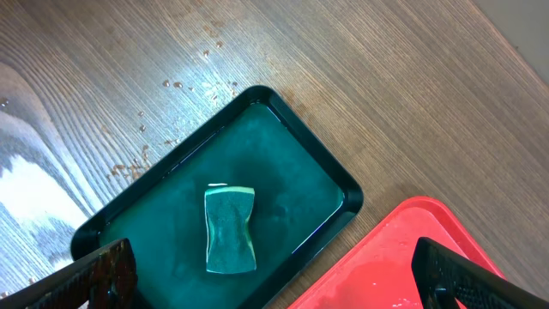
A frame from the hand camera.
With the gripper as reference, the sponge at pixel (227, 200) sits to the left.
To be level with the sponge at pixel (227, 200), the gripper must still advance 17.7 cm.
